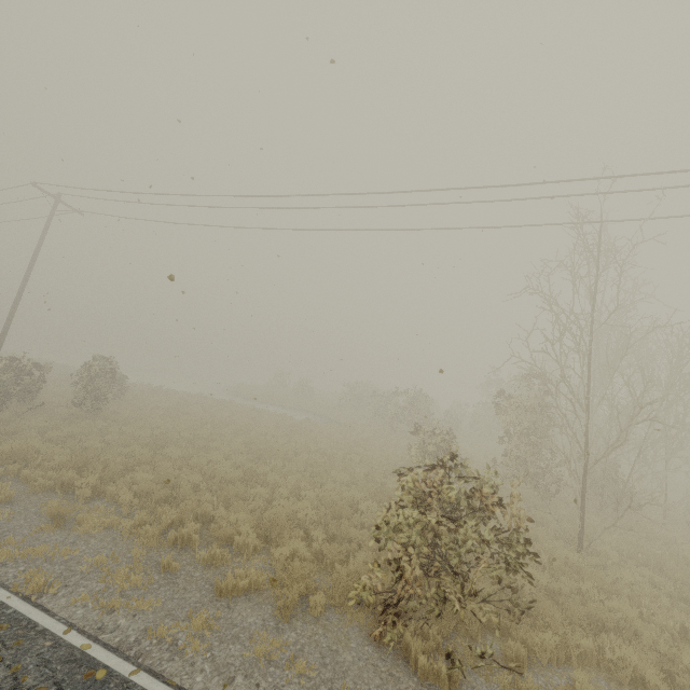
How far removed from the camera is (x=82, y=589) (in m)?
6.23

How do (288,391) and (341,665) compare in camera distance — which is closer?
(341,665)

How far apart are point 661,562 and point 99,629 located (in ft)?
44.6

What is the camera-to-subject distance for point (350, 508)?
412 inches

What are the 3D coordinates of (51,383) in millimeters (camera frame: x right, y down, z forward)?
(-20730, 2701, 24344)

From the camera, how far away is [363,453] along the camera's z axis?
1752 centimetres

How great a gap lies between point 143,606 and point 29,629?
1506 millimetres

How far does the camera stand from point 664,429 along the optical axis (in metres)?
13.7

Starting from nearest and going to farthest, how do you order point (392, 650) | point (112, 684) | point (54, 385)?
1. point (112, 684)
2. point (392, 650)
3. point (54, 385)

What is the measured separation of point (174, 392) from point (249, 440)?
13.8 meters

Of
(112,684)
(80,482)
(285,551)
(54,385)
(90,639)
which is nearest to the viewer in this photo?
(112,684)

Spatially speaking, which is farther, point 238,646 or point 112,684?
point 238,646

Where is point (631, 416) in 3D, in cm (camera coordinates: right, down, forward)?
(845, 212, 1019)

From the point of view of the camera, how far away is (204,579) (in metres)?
6.94

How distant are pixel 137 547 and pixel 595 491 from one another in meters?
16.8

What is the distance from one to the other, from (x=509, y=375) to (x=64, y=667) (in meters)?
32.2

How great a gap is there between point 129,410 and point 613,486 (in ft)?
77.1

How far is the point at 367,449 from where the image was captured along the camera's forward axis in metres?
18.5

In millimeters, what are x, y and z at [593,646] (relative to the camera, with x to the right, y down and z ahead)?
(4634, 5619, 6434)

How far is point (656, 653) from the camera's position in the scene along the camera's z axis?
6.31 metres

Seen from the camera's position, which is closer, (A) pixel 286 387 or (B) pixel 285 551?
(B) pixel 285 551
